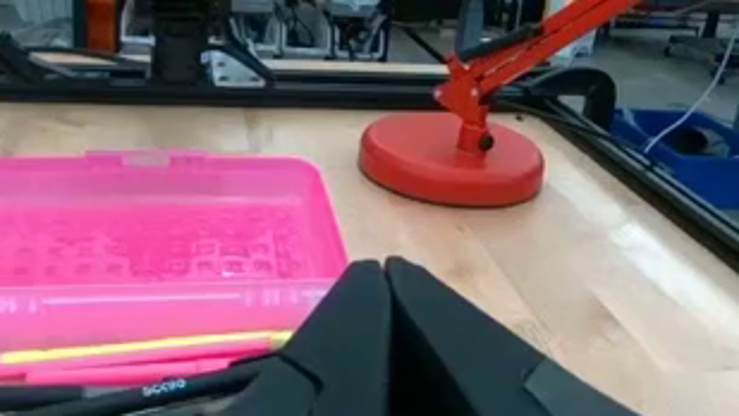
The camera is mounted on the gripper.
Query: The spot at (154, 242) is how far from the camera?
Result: around 462 mm
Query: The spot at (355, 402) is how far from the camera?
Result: around 66 mm
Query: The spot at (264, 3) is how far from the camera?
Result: around 2731 mm
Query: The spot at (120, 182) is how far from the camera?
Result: around 480 mm
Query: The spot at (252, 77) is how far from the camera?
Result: around 826 mm
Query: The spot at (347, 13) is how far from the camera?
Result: around 2705 mm
